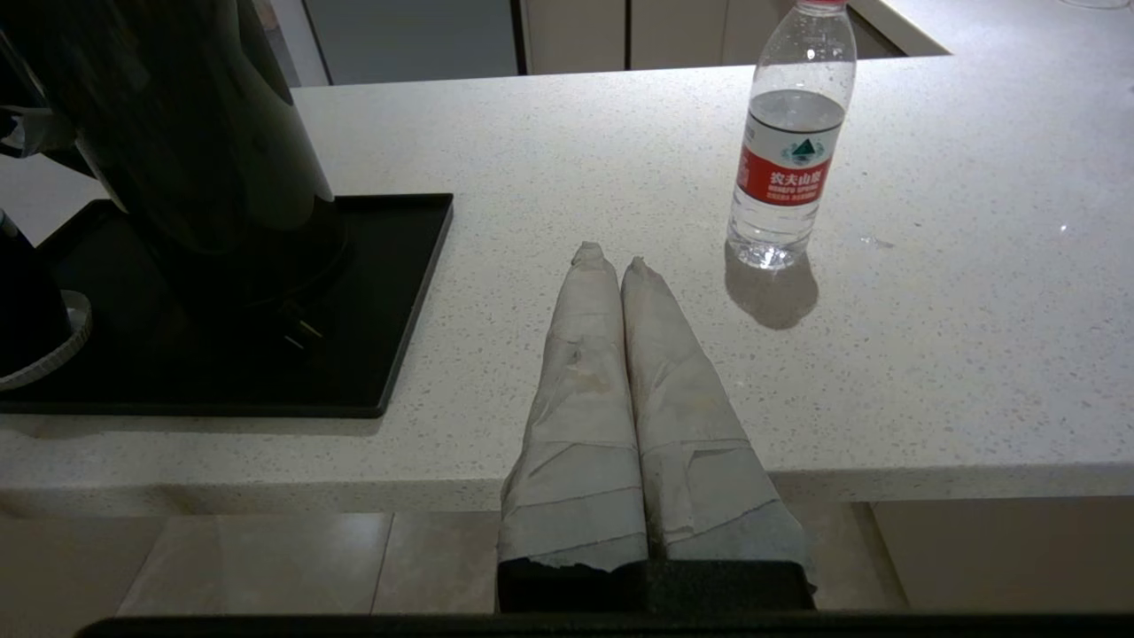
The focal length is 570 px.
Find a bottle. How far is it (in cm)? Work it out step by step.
Position in the image: (804, 69)
Opposite edges: (747, 120), (835, 142)
Size in the image = √((835 - 747)² + (142 - 120)²) = 91 px
True size ≈ 5.8 cm
Distance = focal length · true size / size in the image = 570 · 5.8 / 91 = 36.3 cm
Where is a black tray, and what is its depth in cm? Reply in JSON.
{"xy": [151, 366], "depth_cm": 39.6}
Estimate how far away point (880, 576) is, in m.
1.088
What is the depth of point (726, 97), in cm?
63.9
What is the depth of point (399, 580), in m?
1.052
